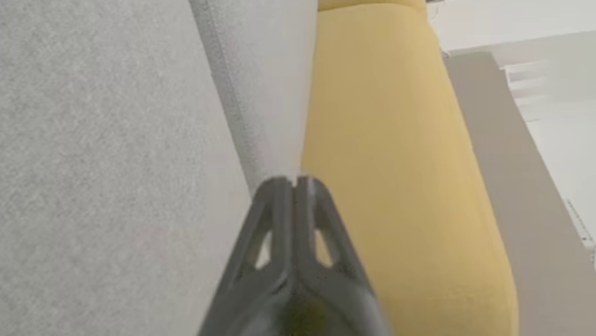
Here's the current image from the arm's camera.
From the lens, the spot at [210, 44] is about 63.2 centimetres away.
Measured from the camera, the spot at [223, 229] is 40.4 centimetres away.
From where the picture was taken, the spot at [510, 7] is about 220.8 centimetres away.
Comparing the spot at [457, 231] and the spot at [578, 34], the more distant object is the spot at [578, 34].
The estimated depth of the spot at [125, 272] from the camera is 26.1 centimetres.
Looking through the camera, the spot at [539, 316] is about 109.8 centimetres away.
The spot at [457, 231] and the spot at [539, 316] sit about 35.3 centimetres from each other.
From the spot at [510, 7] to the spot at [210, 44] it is 189.9 centimetres.
